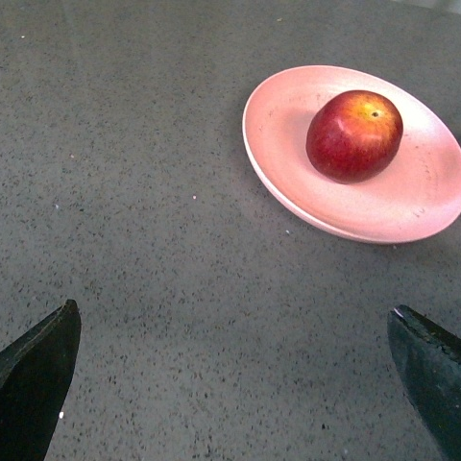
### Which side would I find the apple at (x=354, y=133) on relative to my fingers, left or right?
right

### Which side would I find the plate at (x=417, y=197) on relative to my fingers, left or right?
right

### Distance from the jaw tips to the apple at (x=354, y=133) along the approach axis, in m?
approx. 0.236 meters

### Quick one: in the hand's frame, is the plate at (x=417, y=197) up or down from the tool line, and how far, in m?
0.082 meters down

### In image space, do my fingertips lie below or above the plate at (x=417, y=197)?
below

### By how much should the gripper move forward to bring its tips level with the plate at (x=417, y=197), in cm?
approx. 25.9 centimeters

